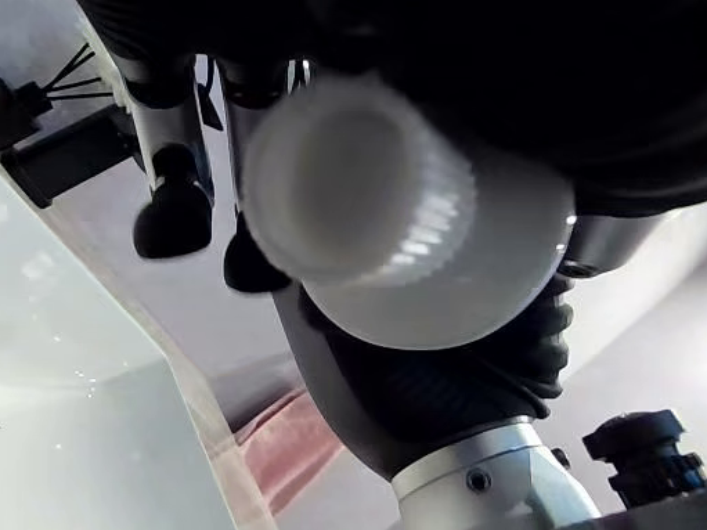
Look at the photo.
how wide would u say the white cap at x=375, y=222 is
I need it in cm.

4.0cm

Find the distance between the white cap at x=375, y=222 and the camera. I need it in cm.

I'd say 6.4cm.

